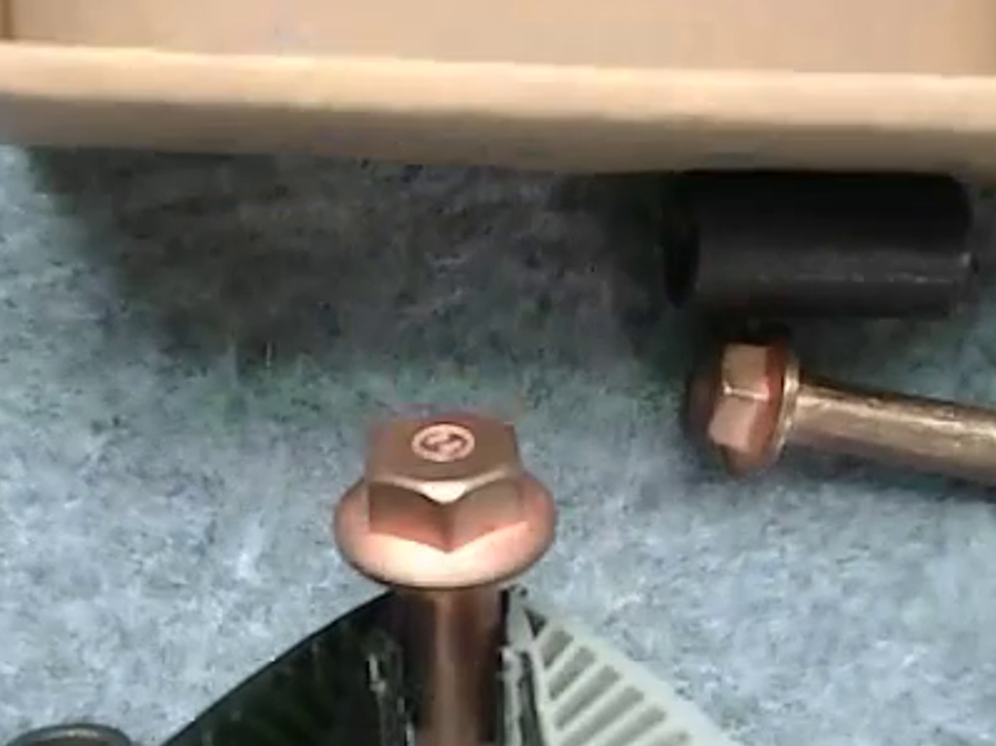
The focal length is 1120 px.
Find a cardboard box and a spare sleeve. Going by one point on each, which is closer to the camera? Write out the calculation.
Cardboard box: pixel (428, 101), depth ~ 10.1 cm
Spare sleeve: pixel (822, 243), depth ~ 13.9 cm
Compare the depths: 10.1 < 13.9
Answer: cardboard box
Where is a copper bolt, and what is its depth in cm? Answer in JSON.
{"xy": [445, 517], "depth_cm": 11.0}
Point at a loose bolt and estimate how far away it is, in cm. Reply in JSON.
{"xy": [949, 437], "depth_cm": 15.0}
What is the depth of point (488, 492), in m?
0.111
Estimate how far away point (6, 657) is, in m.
0.163
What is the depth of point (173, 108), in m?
0.104
